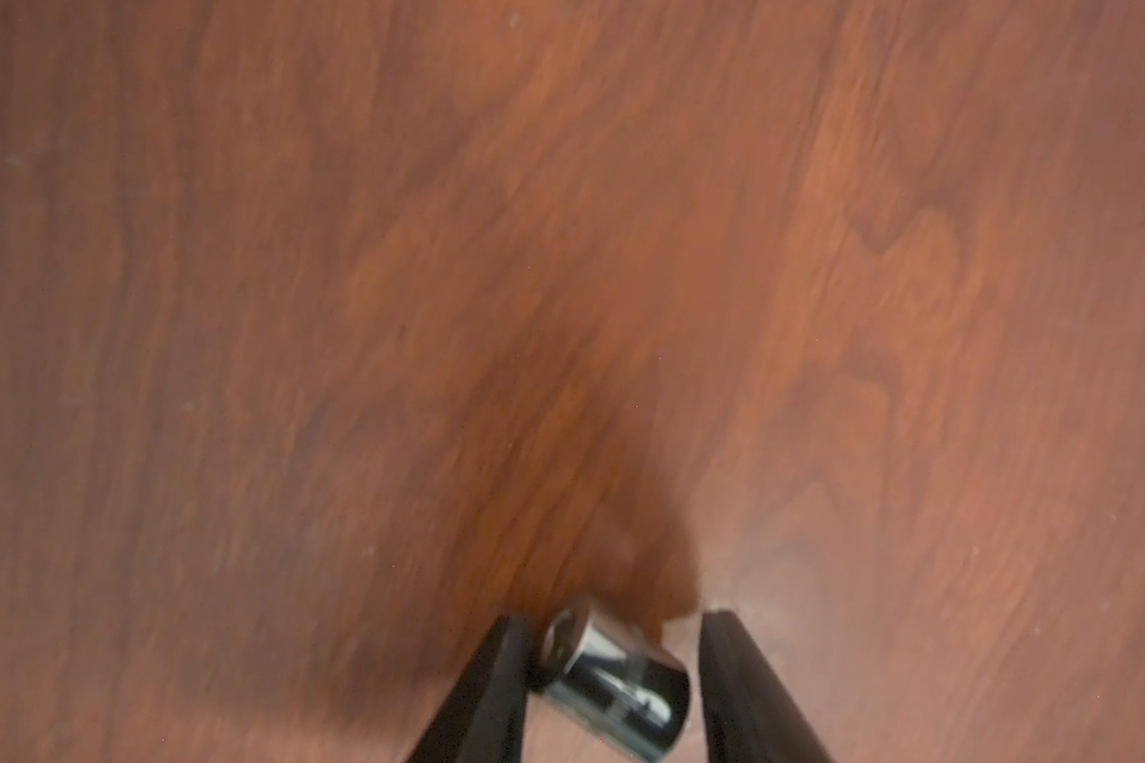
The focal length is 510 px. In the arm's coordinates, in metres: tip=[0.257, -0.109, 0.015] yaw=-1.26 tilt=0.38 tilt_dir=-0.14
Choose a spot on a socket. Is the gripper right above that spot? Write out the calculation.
Socket: at (615, 685)
Where the gripper would land: (620, 626)
Offset right in the picture ≈ -0.003 m
Offset up in the picture ≈ -0.001 m
Picture right, in the arm's axes = (cos(yaw), sin(yaw)) = (cos(-1.26), sin(-1.26)) = (0.306, -0.952)
Picture up, in the arm's axes = (-sin(yaw), cos(yaw)) = (0.952, 0.306)
Move = offset right * picture right + offset up * picture up = -0.003 * (0.306, -0.952) + (-0.001) * (0.952, 0.306) = (-0.002, 0.003) m
Target = tip + move = (0.257, -0.109) + (-0.002, 0.003) = (0.255, -0.106) m
Distance to move = sqrt((-0.002)^2 + 0.003^2) = 0.004 m
Lined up (within 0.02 m)? 0.004 < 0.02, so yes
